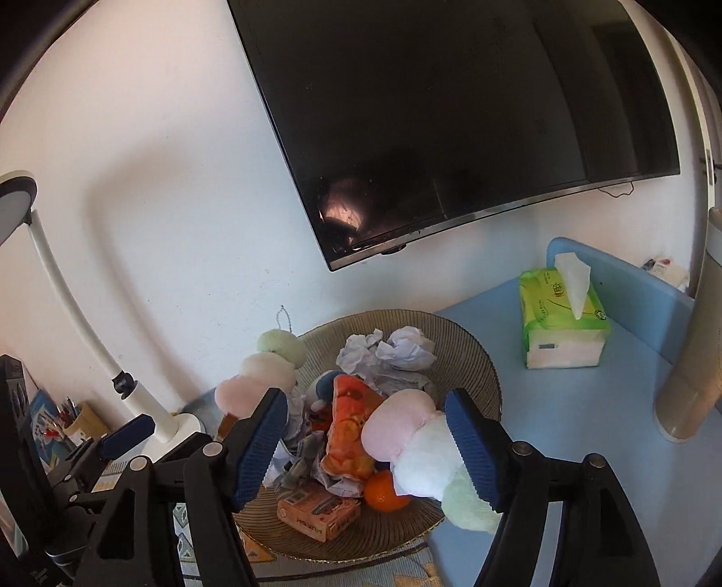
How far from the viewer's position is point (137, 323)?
318 mm

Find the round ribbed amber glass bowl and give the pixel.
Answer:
(489, 384)

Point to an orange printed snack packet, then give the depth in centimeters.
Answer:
(349,428), 19.6 centimeters

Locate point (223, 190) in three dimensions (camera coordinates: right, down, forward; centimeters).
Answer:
(-16.8, -15.5, 27.5)

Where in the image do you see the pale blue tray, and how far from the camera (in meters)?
(586,406), 0.200 meters

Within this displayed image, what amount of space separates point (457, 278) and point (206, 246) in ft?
1.153

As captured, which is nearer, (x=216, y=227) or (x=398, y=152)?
(x=398, y=152)

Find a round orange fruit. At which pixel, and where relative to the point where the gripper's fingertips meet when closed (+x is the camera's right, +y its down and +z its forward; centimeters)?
(384, 492), offset (1.3, 9.0, 4.7)

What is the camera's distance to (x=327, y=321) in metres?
0.385

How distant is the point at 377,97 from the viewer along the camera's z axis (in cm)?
18.1

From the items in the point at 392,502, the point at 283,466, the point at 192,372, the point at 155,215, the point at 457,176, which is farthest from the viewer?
the point at 192,372

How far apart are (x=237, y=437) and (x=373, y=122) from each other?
0.240m

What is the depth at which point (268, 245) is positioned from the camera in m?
0.321

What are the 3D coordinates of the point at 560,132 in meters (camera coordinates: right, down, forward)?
(0.235, -0.226, 0.213)

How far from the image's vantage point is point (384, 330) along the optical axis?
316 millimetres

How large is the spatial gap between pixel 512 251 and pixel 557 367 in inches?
8.54

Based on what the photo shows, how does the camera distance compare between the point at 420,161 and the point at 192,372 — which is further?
the point at 192,372

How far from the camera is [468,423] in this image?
0.085 m

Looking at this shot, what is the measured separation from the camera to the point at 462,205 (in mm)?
240

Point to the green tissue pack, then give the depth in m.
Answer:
(562,325), 0.228 m

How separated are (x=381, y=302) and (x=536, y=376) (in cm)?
22.7

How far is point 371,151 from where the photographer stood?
0.204m
